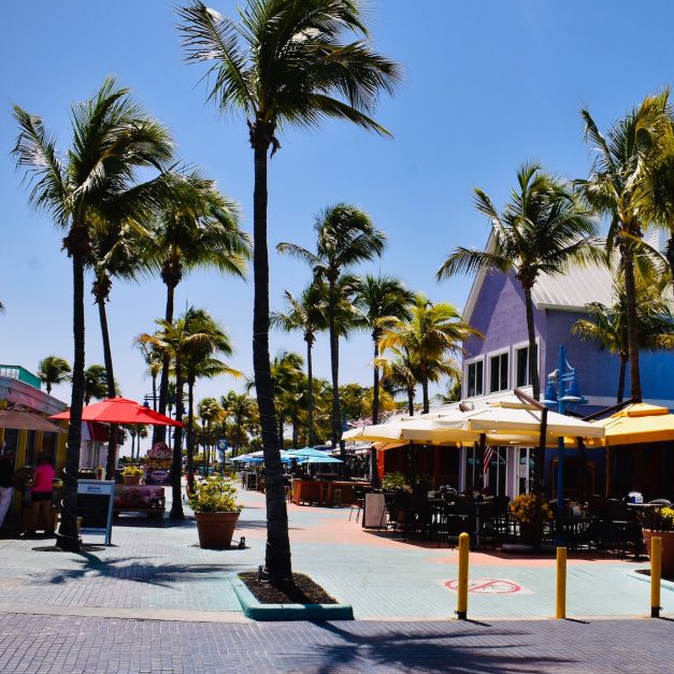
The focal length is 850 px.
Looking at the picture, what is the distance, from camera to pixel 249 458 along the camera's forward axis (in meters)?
44.0

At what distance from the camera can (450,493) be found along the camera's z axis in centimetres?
2065

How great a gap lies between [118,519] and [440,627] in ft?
45.8

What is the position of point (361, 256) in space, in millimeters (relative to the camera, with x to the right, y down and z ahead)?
(1048, -3416, 36241)

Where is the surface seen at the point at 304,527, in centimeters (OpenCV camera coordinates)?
(-82, 484, 2162)

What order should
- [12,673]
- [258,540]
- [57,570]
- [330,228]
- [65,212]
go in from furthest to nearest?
[330,228], [258,540], [65,212], [57,570], [12,673]

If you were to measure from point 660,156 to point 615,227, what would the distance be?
8849 millimetres

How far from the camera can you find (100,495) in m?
15.1

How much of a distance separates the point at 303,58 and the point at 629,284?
1213 centimetres

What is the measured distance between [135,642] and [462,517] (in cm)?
1065

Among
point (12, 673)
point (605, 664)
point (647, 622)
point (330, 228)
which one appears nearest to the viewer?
point (12, 673)

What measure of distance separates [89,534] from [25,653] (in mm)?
8358

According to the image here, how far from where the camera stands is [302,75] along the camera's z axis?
37.3ft

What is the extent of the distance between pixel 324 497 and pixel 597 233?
15940mm

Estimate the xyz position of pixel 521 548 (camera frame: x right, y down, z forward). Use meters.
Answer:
(3.55, 4.06, 16.34)

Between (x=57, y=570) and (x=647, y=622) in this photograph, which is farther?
(x=57, y=570)

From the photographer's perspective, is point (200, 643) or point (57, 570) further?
point (57, 570)

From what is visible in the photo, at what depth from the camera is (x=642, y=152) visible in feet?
44.6

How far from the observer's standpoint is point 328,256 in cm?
3620

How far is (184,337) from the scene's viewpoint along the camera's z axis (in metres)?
25.7

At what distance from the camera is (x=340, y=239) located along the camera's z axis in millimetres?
36090

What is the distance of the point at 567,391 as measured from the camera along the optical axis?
21322 millimetres

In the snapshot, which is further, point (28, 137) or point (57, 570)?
point (28, 137)
